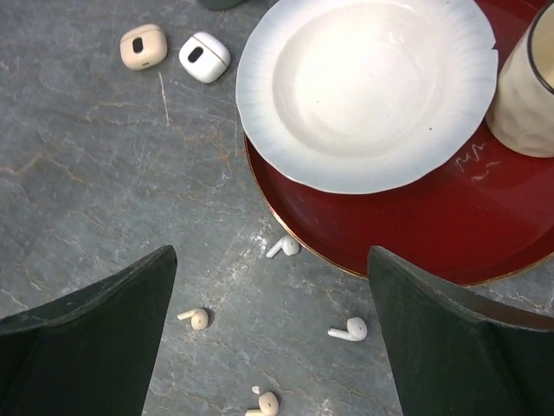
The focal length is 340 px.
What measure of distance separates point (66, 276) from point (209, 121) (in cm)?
22.4

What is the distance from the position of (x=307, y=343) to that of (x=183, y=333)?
0.117 m

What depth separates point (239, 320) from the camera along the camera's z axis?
0.999 feet

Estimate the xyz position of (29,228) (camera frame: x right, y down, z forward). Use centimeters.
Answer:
(-28.0, 2.2, 38.1)

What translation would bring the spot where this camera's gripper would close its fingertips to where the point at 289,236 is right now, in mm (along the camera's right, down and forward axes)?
(14, 3, 150)

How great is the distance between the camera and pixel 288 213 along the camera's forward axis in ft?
0.980

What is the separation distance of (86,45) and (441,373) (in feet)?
1.630

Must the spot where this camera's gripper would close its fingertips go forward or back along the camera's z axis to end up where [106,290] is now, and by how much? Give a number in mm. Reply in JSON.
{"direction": "back", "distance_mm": 53}

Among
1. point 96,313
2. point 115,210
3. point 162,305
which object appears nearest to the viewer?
point 96,313

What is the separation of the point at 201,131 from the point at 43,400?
1.019ft

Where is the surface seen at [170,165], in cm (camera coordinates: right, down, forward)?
(-11.0, -4.5, 35.3)

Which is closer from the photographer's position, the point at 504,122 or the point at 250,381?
the point at 504,122

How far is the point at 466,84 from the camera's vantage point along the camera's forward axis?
25.5cm

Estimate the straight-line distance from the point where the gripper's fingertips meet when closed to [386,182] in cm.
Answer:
14.0

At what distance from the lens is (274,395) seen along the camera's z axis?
0.931 feet

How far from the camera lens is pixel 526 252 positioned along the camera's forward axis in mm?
253

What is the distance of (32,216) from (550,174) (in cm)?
51.1

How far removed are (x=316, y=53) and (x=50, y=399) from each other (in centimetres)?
31.7

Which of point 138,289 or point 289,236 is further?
point 289,236

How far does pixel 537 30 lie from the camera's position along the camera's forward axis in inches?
8.21

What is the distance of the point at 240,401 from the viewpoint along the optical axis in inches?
11.44

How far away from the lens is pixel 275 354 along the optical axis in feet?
0.956

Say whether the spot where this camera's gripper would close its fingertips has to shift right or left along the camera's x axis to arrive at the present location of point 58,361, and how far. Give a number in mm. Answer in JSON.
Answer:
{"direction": "left", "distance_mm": 43}

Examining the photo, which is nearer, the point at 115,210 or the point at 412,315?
the point at 412,315

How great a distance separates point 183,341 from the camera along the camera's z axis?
12.31 inches

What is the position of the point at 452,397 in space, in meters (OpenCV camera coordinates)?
(0.042, 0.045, 0.080)

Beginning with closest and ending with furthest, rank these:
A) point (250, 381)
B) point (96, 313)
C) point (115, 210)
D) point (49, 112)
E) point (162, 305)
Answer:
point (96, 313) < point (162, 305) < point (250, 381) < point (115, 210) < point (49, 112)
